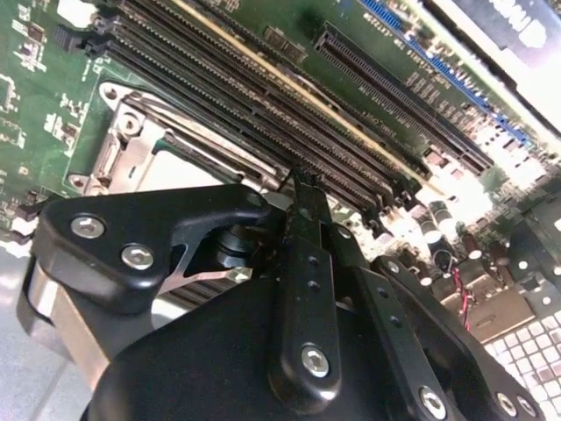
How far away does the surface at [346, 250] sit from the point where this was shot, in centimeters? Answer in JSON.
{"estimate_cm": 11.2}

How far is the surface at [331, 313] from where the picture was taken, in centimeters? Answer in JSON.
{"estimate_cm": 7.6}

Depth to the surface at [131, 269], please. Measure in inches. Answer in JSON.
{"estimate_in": 2.6}

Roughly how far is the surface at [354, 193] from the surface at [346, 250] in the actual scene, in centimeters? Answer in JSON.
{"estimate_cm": 6.0}

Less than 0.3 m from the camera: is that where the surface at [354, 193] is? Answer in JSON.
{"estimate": true}

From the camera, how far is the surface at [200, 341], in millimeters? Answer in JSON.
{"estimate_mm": 63}

